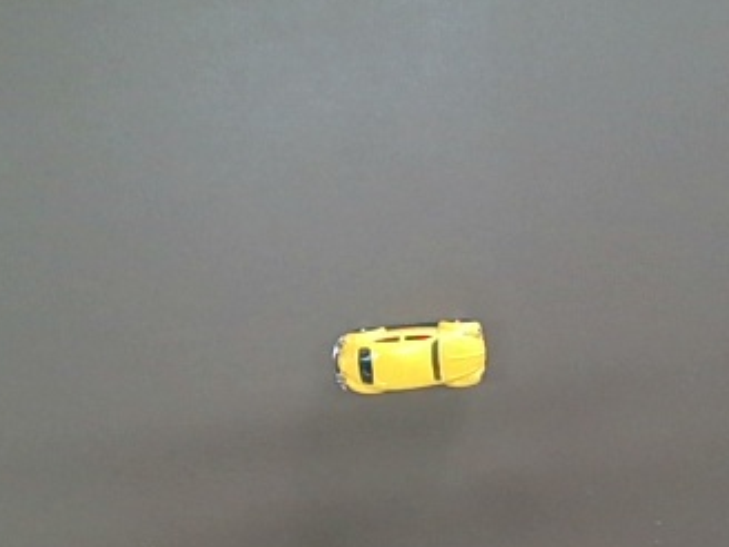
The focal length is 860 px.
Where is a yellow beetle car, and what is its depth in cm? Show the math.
Location: (438, 352)
Edges: (334, 361), (485, 352)
Apparent size = √((485 - 334)² + (361 - 352)²) = 151 px
True size ≈ 10.8 cm
Distance from the camera = focal length · true size / apparent size = 860 · 10.8 / 151 = 61.5 cm
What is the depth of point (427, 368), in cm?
60.3
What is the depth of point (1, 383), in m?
0.63
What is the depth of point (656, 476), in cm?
66.3
